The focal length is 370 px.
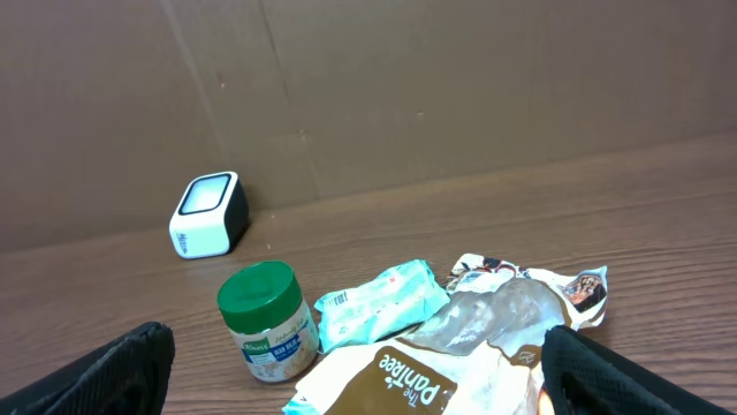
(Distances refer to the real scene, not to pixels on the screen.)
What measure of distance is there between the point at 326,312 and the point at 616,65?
51.3cm

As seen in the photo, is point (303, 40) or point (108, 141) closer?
point (303, 40)

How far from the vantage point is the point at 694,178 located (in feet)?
1.490

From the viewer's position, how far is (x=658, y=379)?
0.066 meters

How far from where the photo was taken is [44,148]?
66.3cm

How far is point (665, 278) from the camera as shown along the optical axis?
0.325 m

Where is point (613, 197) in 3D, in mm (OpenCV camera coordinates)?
(305, -10, 457)

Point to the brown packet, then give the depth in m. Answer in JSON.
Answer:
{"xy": [420, 378], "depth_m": 0.234}

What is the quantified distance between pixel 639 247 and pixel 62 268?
2.785 ft

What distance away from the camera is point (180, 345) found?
392 millimetres

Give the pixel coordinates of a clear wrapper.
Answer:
(506, 317)

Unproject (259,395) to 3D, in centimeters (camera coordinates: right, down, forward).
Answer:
(-8.8, 15.9, 31.1)

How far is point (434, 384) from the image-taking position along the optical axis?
22.6 cm

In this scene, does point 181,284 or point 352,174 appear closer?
point 181,284

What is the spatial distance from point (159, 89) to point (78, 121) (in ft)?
0.560

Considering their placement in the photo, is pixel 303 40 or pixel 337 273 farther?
pixel 303 40

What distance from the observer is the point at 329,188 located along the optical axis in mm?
642

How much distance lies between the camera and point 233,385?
0.327 metres

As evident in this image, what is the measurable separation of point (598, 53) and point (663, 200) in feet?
0.725
